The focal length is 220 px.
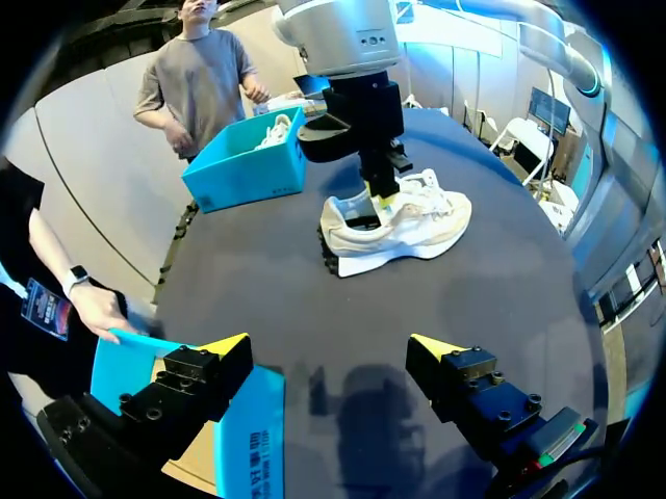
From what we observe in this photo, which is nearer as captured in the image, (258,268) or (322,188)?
(258,268)

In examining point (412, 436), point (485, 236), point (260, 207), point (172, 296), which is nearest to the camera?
point (412, 436)

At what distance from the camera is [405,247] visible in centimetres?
33.3

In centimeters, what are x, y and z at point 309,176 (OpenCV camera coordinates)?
(-5.7, -21.1, 56.5)

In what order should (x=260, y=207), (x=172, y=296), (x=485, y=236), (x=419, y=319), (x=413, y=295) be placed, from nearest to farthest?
(x=419, y=319) < (x=413, y=295) < (x=485, y=236) < (x=172, y=296) < (x=260, y=207)

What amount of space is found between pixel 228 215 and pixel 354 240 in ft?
1.25

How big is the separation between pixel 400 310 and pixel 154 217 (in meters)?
1.99

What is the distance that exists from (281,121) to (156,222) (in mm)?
1575

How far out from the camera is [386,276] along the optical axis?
348mm

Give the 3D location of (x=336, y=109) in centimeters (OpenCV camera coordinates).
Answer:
(0.6, -15.1, 19.4)

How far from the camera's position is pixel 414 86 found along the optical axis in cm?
155.8

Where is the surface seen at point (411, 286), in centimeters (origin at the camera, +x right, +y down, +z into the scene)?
(12.7, 5.0, 32.9)

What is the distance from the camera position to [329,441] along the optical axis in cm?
20.8

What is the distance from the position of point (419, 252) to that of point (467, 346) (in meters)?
0.17

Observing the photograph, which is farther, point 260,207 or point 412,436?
point 260,207

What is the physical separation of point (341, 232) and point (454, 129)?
2.520 ft

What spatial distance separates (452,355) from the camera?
72mm

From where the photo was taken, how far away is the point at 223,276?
403 mm

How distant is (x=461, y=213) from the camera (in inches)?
12.99

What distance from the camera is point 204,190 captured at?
0.49 m

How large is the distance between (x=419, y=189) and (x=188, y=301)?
1.573 feet

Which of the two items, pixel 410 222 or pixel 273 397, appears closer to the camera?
pixel 273 397

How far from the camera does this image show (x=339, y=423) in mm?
223
